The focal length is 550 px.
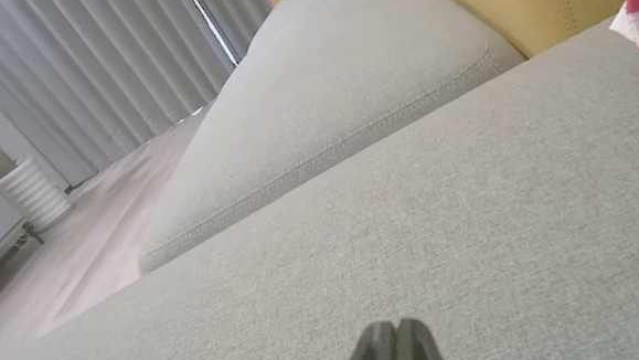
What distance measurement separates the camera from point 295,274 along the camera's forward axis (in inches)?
12.29

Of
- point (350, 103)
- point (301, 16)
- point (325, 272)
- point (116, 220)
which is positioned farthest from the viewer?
point (116, 220)

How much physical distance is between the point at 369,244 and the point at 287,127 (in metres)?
0.44

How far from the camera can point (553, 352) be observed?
0.560 ft

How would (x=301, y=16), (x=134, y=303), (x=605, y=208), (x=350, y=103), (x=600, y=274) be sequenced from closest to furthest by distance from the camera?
(x=600, y=274) → (x=605, y=208) → (x=134, y=303) → (x=350, y=103) → (x=301, y=16)

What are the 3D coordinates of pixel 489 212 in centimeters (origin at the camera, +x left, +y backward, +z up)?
(-8.0, -25.4, -1.5)

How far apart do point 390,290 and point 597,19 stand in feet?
1.38

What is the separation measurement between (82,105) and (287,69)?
3475 millimetres

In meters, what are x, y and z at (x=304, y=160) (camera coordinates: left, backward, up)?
(0.017, -0.660, 0.021)

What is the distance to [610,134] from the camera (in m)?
0.26

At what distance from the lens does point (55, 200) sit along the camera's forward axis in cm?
359.9

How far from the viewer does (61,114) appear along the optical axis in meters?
4.10

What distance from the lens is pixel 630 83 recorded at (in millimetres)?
287

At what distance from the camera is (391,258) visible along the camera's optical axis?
0.27m

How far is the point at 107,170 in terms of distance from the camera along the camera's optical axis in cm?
413.5

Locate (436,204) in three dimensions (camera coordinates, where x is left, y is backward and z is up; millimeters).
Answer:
(-62, -287, -13)

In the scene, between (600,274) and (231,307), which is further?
(231,307)

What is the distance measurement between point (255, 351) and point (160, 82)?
394.6 centimetres

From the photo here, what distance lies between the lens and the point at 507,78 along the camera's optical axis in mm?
406

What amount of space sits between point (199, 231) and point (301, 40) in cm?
58.2

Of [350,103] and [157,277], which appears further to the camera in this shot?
[350,103]

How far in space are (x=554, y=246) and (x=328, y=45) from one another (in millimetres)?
785

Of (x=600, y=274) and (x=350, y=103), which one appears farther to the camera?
(x=350, y=103)
